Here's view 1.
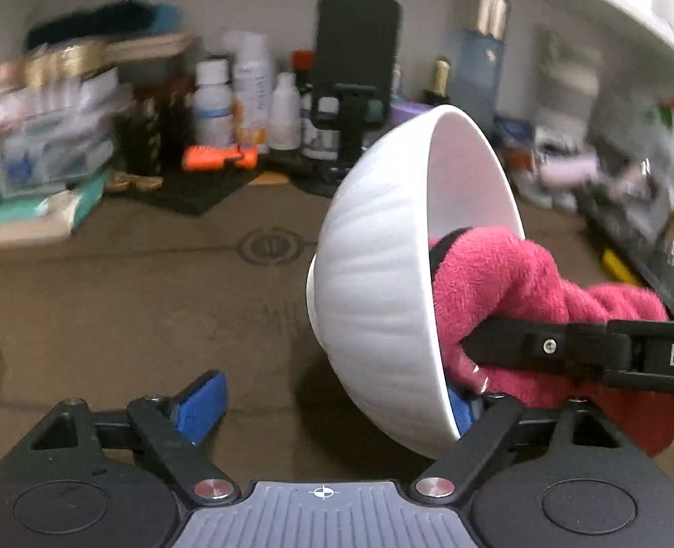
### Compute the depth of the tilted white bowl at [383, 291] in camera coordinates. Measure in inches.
3.4

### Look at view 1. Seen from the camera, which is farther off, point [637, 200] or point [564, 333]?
point [637, 200]

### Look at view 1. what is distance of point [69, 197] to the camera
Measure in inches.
9.5

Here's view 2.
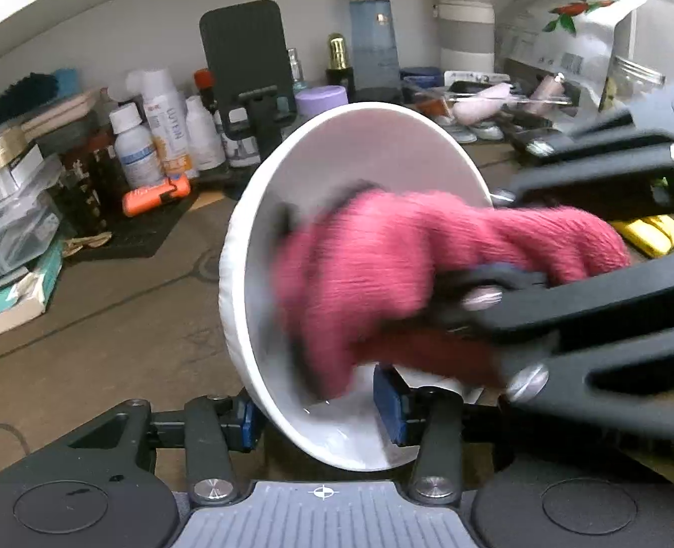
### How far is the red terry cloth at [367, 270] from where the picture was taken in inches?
3.1

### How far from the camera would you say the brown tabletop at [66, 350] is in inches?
8.0

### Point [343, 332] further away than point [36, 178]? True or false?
False

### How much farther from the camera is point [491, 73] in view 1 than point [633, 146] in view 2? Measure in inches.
11.5

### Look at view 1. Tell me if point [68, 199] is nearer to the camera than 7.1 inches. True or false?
False

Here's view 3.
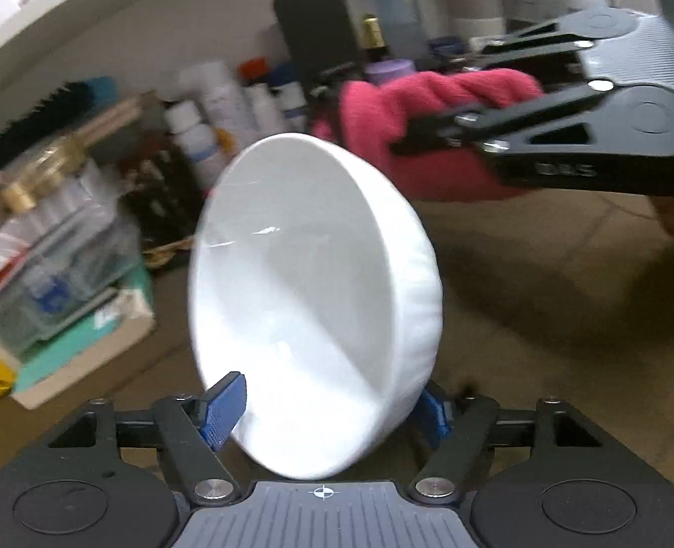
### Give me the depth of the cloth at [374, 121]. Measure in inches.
6.5

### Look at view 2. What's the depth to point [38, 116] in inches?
10.3

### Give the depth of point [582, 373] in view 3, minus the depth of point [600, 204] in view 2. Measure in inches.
2.4

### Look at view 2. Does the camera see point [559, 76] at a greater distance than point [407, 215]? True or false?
True

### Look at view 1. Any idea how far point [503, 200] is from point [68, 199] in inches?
11.9

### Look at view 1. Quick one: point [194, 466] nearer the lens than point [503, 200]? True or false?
True

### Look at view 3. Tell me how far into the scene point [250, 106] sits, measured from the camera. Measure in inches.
13.1

